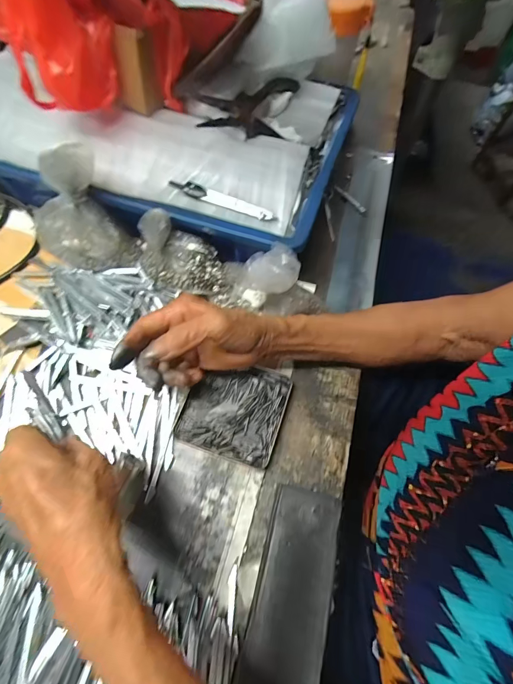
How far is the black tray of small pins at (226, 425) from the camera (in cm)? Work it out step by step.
Edges: (188, 393), (281, 424)
True size ≈ 9.8 cm
Size in the image = √((281 - 188)² + (424 - 393)²) = 98 px
Focal length ≈ 340 px
Depth = focal length · true size / size in the image = 340 · 9.8 / 98 = 34.0 cm
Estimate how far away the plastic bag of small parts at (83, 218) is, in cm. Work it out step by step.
Edges: (42, 151), (102, 270)
True size ≈ 14.0 cm
Size in the image = √((102 - 42)² + (270 - 151)²) = 133 px
Depth = focal length · true size / size in the image = 340 · 14.0 / 133 = 35.8 cm
